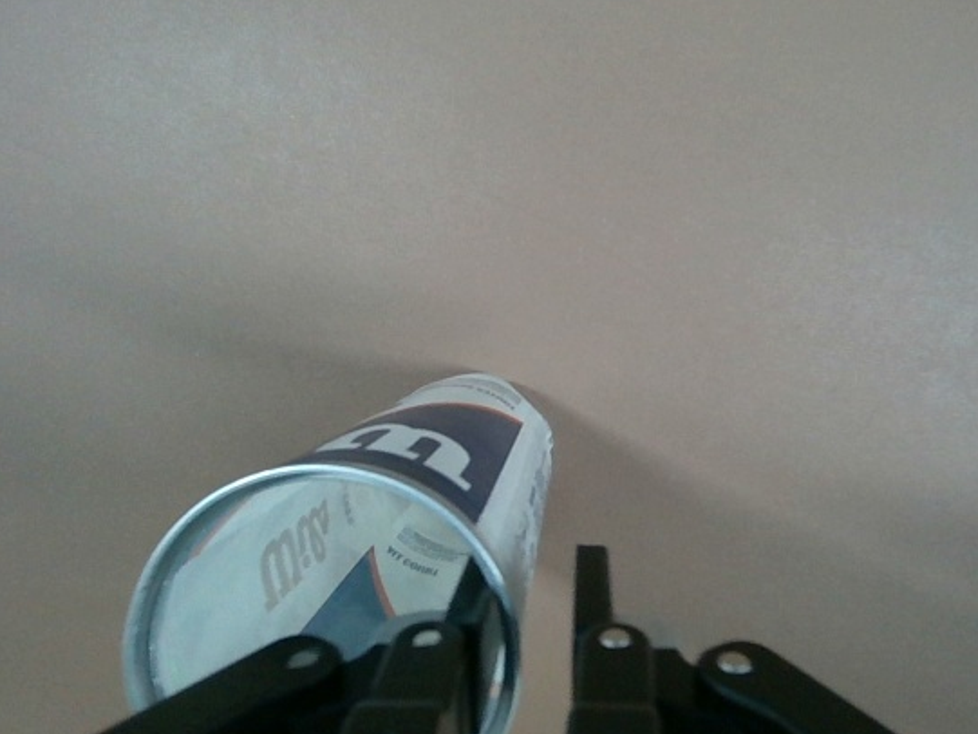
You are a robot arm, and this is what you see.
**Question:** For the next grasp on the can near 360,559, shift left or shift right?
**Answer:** left

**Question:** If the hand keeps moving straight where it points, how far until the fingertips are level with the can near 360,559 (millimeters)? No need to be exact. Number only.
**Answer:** 43

